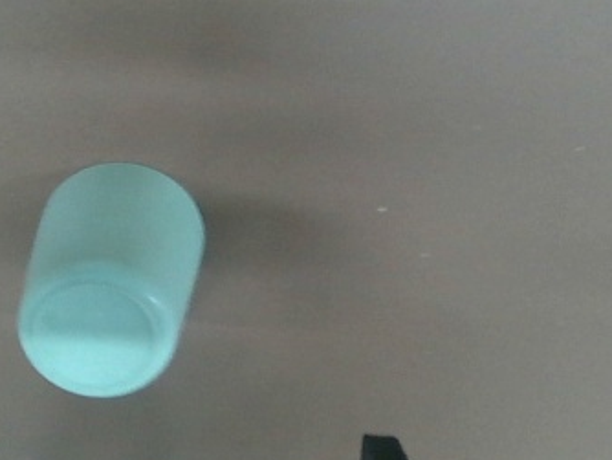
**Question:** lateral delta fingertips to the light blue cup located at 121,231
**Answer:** Best guess: 2.0 cm to the left.

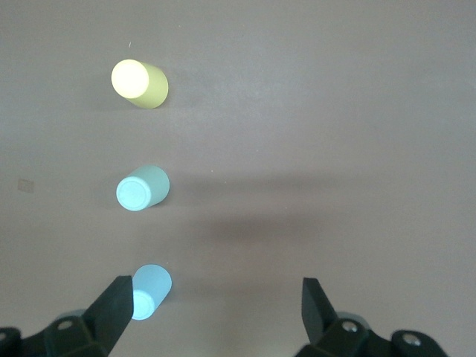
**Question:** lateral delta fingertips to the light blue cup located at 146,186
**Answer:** Best guess: 13.5 cm to the left.

